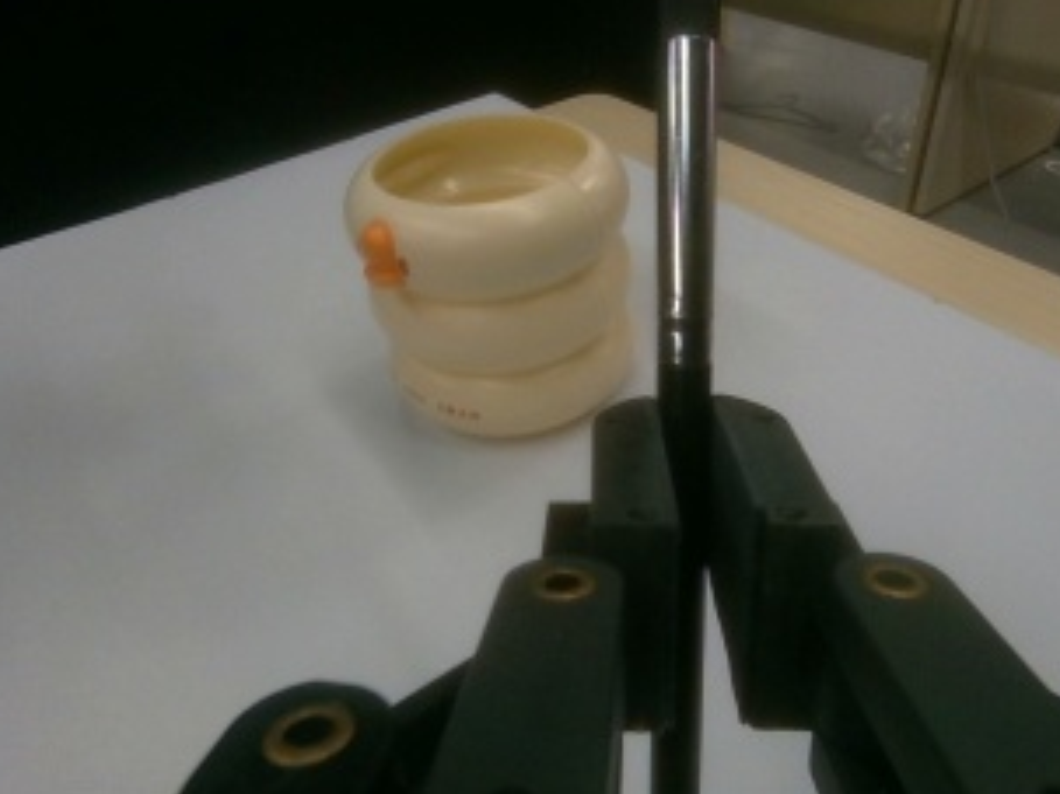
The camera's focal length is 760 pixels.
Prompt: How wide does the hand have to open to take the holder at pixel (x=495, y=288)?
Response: 9.4 centimeters

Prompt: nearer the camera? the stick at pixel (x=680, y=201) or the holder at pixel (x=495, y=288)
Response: The stick

